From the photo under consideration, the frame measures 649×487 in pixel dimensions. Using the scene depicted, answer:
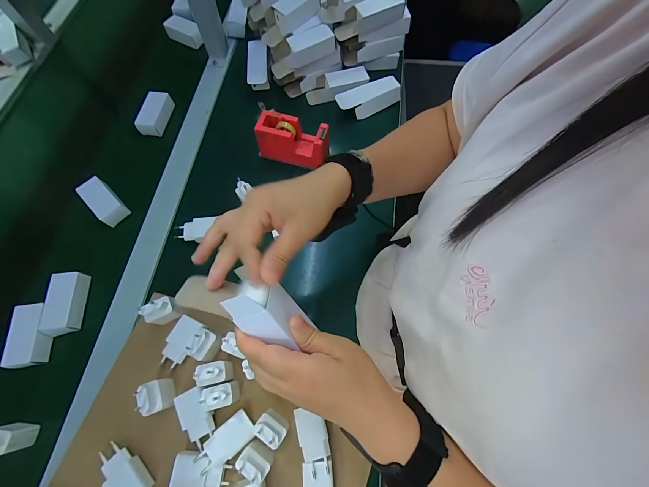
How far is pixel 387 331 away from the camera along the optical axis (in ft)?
1.083

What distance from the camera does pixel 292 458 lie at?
0.411 meters

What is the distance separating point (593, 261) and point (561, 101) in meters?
0.086

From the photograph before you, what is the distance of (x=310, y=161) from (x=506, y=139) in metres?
0.410

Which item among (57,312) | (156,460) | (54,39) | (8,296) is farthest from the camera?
(54,39)

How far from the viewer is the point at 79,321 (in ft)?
1.551

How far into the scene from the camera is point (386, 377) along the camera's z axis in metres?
0.333

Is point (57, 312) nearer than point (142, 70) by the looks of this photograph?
Yes

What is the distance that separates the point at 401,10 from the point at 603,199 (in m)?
0.612

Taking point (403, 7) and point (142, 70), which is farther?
point (142, 70)

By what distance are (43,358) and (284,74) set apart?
64.4cm

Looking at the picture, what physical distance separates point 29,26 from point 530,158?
106.6 cm

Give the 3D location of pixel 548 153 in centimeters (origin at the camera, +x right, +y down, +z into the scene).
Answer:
(12.2, -4.9, 15.9)

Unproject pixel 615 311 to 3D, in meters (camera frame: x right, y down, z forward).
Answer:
(0.125, 0.029, 0.126)

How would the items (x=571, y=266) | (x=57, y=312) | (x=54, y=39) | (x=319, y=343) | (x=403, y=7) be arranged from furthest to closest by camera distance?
(x=54, y=39)
(x=403, y=7)
(x=57, y=312)
(x=319, y=343)
(x=571, y=266)

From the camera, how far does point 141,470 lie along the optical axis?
15.19 inches

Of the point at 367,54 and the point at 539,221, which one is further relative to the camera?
the point at 367,54

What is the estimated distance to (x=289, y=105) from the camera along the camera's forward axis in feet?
2.134

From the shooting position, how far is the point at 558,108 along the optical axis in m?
0.157

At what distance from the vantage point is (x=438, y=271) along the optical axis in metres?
0.217

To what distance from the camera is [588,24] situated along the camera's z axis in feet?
0.494

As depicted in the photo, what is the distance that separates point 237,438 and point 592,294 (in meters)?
0.417

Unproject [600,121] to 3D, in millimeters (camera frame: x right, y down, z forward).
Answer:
(133, -59, 141)
